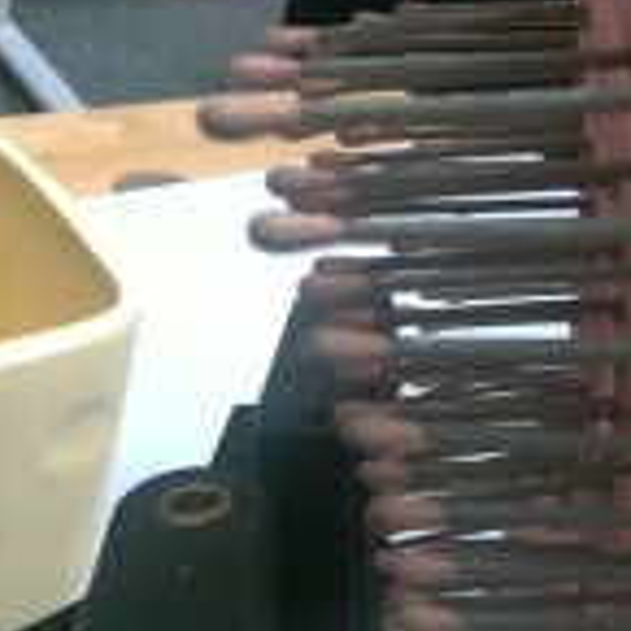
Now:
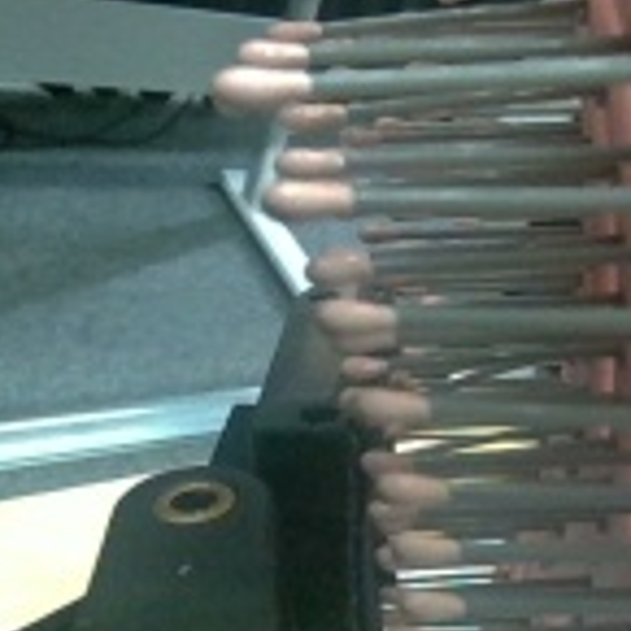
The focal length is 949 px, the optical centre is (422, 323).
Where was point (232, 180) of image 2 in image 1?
out of view
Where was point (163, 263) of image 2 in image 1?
out of view
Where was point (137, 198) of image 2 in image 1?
out of view
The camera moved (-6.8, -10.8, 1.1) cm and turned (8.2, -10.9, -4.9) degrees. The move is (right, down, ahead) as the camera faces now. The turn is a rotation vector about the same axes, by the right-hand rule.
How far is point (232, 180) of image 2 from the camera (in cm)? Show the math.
Same point in image 1: out of view, so can't triangulate
Depth by eye ≈ 190.1 cm
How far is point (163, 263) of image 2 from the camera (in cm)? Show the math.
Same point in image 1: out of view, so can't triangulate
Depth by eye ≈ 164.9 cm
